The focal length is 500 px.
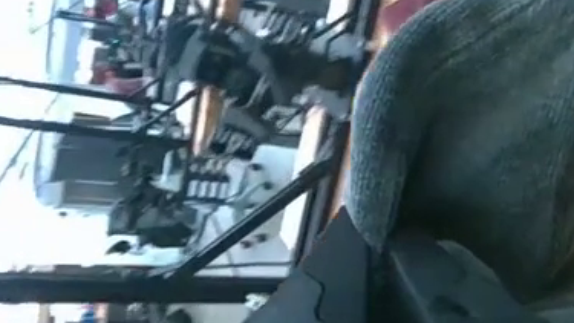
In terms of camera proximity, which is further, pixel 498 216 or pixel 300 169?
pixel 300 169

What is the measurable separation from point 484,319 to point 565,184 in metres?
0.050

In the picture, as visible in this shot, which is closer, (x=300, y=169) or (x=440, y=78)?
(x=440, y=78)

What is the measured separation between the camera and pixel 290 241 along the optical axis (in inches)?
35.71

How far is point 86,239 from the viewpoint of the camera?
11.871 ft

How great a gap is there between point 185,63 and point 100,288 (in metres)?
0.348

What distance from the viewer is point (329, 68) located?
0.723m

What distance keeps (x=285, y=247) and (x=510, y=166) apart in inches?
33.10

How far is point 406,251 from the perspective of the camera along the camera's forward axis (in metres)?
0.080

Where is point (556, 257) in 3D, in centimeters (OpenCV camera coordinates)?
(5.7, 2.0, 10.1)

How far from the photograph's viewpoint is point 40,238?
3501 mm

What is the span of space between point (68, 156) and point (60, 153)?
0.044 metres

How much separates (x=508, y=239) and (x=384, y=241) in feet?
0.105

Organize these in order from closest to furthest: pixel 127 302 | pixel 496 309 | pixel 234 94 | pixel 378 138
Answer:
pixel 496 309 < pixel 378 138 < pixel 234 94 < pixel 127 302

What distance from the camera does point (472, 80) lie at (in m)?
0.093

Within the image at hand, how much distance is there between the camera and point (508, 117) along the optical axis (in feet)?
0.310

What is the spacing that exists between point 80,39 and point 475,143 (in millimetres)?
3954

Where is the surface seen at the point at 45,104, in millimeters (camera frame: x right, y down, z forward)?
(-1393, -329, 2986)

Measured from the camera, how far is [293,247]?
0.890m

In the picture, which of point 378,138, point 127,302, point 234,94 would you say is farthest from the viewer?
point 127,302

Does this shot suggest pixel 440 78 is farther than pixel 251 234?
No

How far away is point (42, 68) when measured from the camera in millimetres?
3635

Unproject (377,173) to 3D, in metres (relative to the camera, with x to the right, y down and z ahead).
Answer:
(0.017, 0.002, 0.090)
